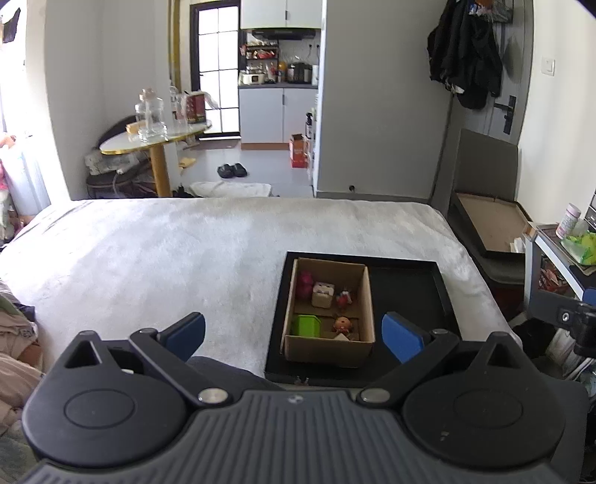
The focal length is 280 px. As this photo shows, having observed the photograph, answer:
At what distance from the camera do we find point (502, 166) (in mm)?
908

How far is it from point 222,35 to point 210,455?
3.516m

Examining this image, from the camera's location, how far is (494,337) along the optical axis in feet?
0.247

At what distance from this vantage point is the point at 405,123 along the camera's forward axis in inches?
62.36

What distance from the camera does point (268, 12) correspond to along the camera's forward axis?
1.988 meters

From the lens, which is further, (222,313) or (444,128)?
(444,128)

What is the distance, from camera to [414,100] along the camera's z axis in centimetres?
147.8

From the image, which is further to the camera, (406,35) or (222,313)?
(406,35)

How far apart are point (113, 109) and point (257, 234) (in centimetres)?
160.1

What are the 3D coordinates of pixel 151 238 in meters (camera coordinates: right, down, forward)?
(-0.440, -0.031, 0.783)

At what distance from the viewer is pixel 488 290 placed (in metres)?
0.606

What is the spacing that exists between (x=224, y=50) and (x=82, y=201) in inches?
101.60

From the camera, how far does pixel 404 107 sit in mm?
1517

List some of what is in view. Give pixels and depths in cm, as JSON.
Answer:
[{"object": "black tray", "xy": [410, 298], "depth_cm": 60.0}, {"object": "beige cube", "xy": [322, 294], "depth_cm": 54.6}, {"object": "small open cardboard box", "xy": [363, 298], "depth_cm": 52.6}, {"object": "green block", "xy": [306, 325], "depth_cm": 47.6}, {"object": "pink toy", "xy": [306, 283], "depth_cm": 54.9}, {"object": "white bed cover", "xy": [168, 253], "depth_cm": 72.4}]

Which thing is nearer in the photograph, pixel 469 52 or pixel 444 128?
pixel 469 52

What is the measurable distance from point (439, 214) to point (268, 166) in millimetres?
1815

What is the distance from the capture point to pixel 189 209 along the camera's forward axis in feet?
3.039

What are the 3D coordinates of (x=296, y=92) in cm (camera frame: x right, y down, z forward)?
(3.3, -154.8, 244.0)
